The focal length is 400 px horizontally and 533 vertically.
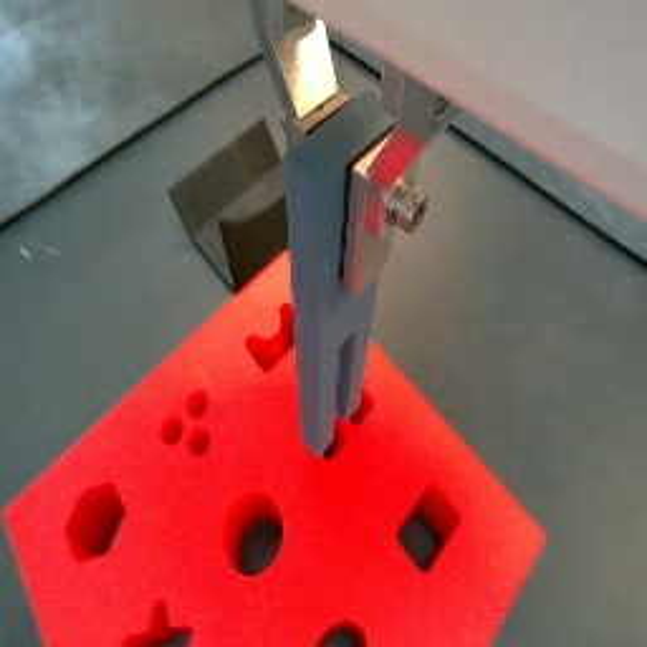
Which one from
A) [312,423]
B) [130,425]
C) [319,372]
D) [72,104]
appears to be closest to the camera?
[319,372]

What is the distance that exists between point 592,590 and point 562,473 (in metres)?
0.057

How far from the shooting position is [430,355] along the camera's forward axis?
332mm

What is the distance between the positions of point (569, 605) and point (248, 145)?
393mm

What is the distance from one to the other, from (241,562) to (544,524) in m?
0.209

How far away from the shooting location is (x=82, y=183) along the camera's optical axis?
439 millimetres

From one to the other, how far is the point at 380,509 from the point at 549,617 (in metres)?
0.126

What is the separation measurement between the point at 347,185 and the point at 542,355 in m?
0.280

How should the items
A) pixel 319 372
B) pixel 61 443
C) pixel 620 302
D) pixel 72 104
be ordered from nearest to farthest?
pixel 319 372 < pixel 61 443 < pixel 620 302 < pixel 72 104

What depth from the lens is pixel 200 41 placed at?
1.612 feet

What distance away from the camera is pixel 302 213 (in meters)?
0.129

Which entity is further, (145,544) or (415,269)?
(415,269)

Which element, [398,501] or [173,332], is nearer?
[398,501]

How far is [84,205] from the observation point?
42.3 cm

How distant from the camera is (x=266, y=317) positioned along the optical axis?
293 millimetres

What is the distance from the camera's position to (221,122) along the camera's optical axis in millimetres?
476

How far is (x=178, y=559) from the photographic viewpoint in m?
0.224

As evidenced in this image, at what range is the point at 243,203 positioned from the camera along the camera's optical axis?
411 millimetres

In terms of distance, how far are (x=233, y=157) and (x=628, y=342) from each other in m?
0.381

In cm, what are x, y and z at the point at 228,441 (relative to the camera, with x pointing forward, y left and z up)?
(25.4, 5.6, -5.5)

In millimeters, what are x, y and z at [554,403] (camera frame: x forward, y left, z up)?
(311, -189, -46)

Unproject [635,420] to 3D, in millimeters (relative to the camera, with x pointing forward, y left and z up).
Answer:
(302, -246, -55)

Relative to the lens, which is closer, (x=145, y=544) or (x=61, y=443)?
(x=145, y=544)
